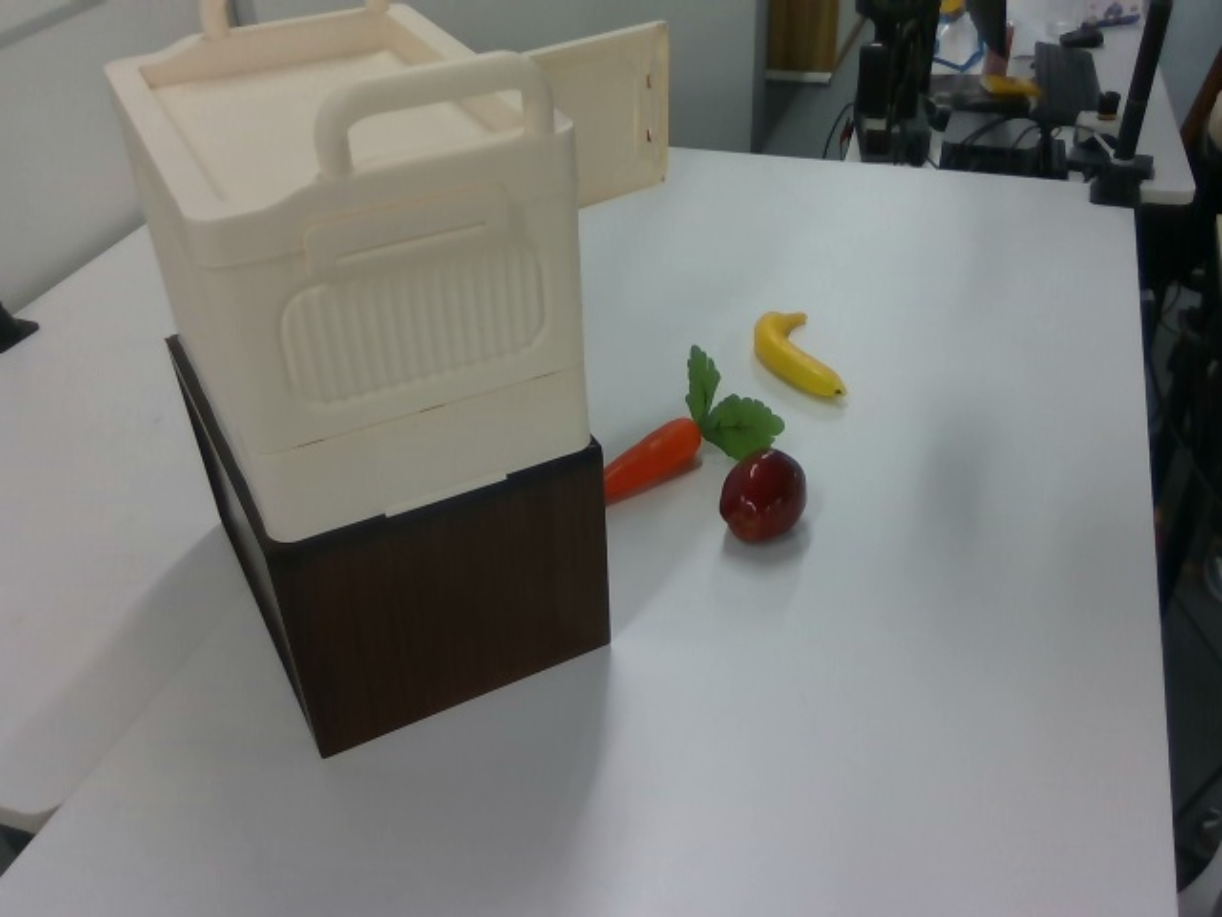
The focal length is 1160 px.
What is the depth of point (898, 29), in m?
1.02
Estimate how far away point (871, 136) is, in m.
1.06
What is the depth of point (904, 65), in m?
1.04
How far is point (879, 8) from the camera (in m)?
1.01
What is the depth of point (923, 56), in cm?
108.3
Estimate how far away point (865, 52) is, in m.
1.01
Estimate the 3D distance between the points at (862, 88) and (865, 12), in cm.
6.8
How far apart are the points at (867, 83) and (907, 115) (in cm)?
13.5
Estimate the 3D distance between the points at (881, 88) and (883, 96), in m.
0.007
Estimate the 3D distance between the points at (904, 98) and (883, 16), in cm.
13.0
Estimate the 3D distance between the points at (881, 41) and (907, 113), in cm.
12.3
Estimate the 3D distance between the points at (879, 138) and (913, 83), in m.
0.10
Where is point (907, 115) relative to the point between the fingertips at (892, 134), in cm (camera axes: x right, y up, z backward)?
2.1, 2.6, -2.7
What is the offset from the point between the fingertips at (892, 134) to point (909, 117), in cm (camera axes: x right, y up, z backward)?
2.3, 2.4, -2.7
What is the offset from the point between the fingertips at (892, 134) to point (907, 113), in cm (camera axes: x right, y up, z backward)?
2.1, 2.8, -2.6
